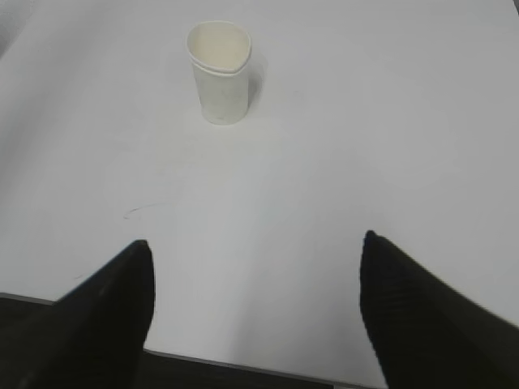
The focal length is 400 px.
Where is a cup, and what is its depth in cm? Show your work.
Pixel: (220, 73)
Edges: (219, 21), (219, 124)
Span in pixels = 124 − 21 = 103 px
Actual span ≈ 10.7 cm
Depth = focal length × actual span / span in pixels = 400 × 10.7 / 103 = 41.6 cm
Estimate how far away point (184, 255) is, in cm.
36.1
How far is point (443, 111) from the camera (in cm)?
46.7
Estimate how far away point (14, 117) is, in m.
0.455
